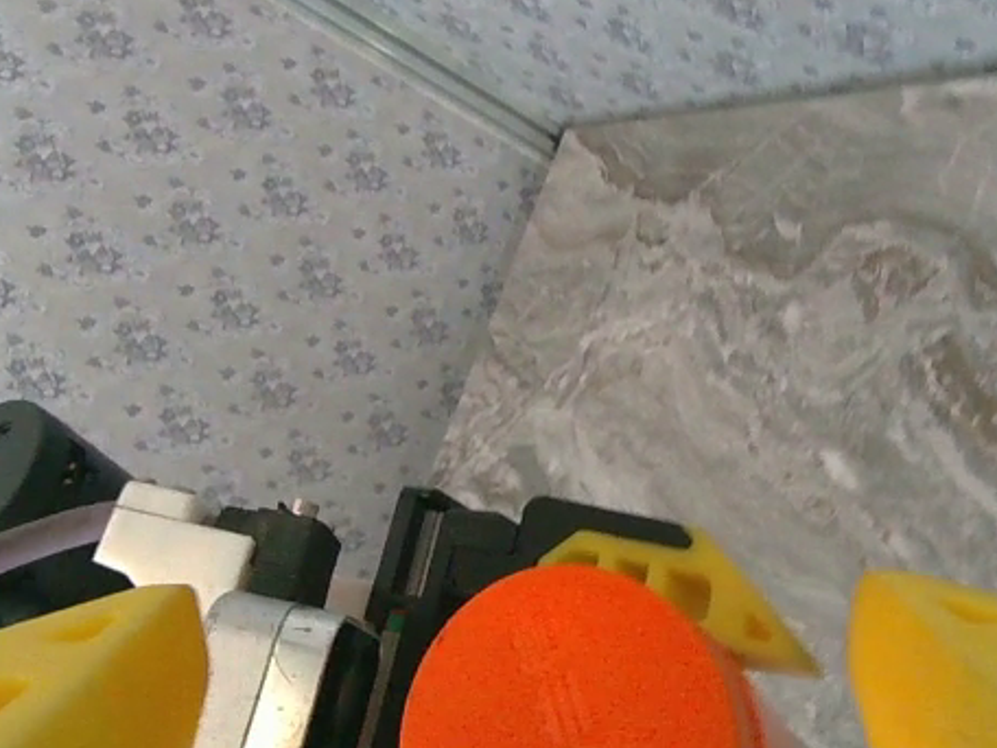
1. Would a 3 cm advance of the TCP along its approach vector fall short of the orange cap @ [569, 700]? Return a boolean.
False
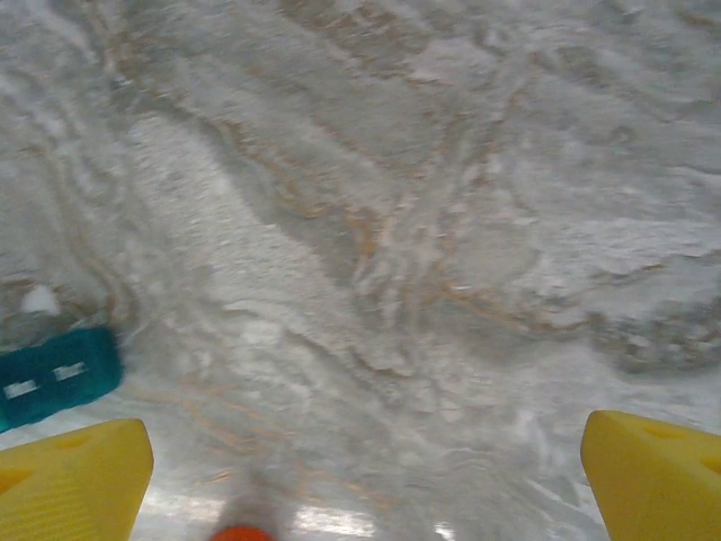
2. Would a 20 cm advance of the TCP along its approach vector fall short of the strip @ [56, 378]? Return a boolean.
False
